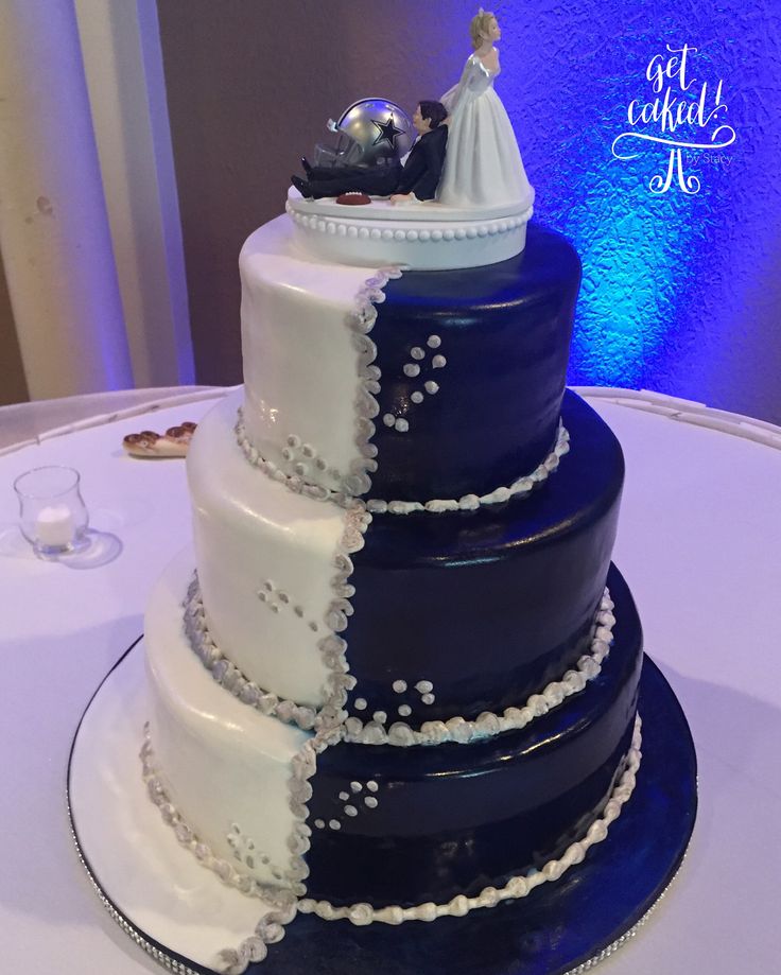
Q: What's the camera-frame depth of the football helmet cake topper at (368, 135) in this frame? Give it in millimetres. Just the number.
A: 676
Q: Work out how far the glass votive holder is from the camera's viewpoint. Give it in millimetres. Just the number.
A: 1018
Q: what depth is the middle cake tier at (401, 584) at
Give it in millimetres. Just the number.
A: 640
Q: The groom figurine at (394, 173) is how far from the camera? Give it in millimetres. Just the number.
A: 658
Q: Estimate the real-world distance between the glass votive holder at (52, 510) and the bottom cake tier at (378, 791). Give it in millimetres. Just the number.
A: 453
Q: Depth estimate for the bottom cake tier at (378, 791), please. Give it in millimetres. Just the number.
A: 668
